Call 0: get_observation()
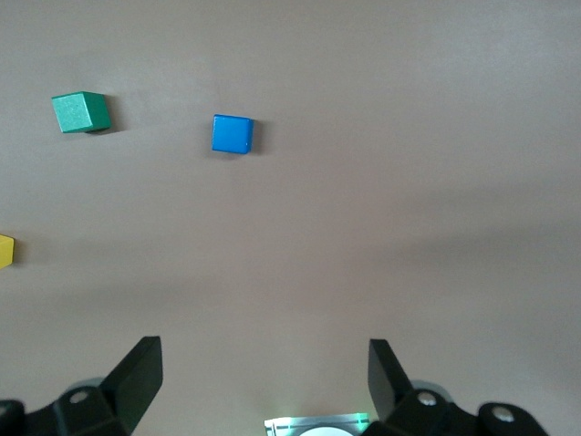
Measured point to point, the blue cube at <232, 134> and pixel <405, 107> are 25.3 cm apart.
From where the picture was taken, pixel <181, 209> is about 56.9 cm away.
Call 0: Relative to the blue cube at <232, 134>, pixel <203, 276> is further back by 10.7 cm.
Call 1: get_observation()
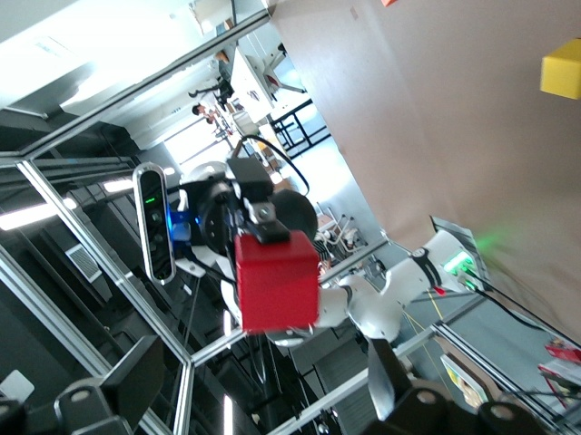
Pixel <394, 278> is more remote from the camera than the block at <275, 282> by 84.4 cm.
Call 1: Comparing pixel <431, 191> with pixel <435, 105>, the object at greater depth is pixel <431, 191>.
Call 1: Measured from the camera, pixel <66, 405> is 10.1 cm away.
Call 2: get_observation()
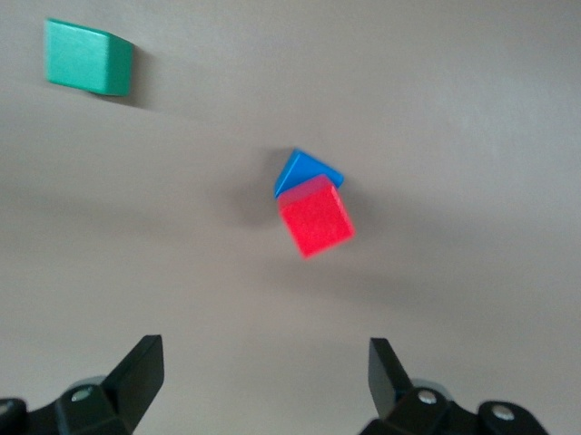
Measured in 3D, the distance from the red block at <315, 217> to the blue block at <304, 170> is 5.8 cm.
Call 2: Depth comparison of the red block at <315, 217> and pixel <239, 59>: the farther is pixel <239, 59>.
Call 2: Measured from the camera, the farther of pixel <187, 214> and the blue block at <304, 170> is pixel <187, 214>.
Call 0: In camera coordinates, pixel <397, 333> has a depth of 60.4 cm.
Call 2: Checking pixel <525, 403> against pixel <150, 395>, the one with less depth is pixel <150, 395>.
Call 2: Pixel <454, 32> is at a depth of 34.0 cm.
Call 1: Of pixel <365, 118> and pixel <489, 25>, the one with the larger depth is pixel <365, 118>.
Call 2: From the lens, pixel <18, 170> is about 35.8 cm away.
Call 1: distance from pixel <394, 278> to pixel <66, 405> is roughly 103.8 cm
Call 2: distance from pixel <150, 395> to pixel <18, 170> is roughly 33.8 cm
